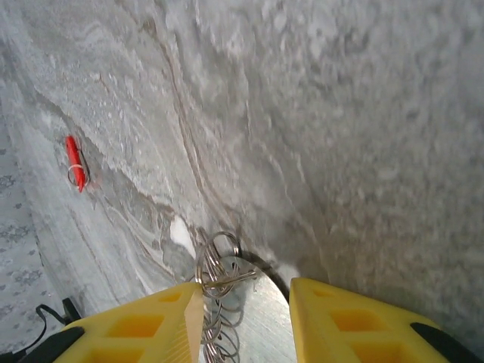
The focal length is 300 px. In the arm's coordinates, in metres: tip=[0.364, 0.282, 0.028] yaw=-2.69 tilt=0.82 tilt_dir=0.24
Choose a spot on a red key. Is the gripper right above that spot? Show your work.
Red key: at (74, 162)
Where the gripper would land: (271, 277)
Error right in the image ≈ -0.196 m
Error up in the image ≈ 0.014 m
Image right, in the arm's axes = (cos(yaw), sin(yaw)) = (cos(-2.69), sin(-2.69)) = (-0.900, -0.436)
Image up, in the arm's axes = (-sin(yaw), cos(yaw)) = (0.436, -0.900)
Move = error right × image right + error up × image up = -0.196 × (-0.900, -0.436) + 0.014 × (0.436, -0.900) = (0.183, 0.073) m
Target = tip + move = (0.364, 0.282) + (0.183, 0.073) = (0.547, 0.355) m
Length of the move = √(0.183² + 0.073²) = 0.197 m
Lined up (within 0.02 m)? 0.197 ≥ 0.02, so no
